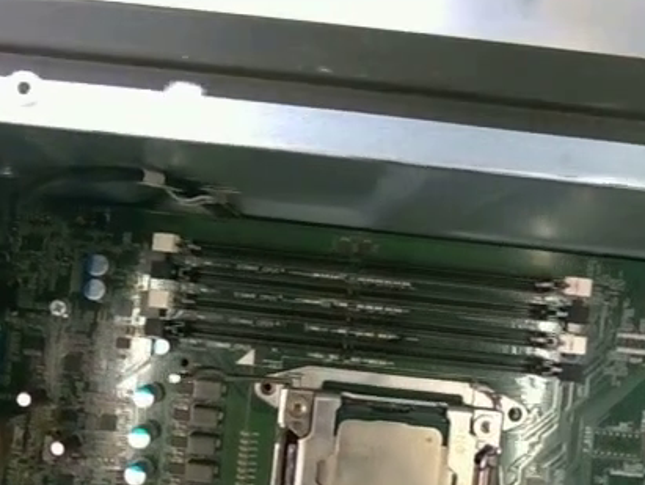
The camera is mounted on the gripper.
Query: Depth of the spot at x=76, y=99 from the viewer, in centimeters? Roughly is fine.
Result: About 9 cm.
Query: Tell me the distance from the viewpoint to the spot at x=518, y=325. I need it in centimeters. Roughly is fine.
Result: About 23 cm.
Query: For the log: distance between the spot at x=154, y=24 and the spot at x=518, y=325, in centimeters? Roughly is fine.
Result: About 19 cm.
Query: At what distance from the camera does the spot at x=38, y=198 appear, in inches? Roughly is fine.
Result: About 9 in.
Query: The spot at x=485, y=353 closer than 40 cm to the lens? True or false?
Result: True.
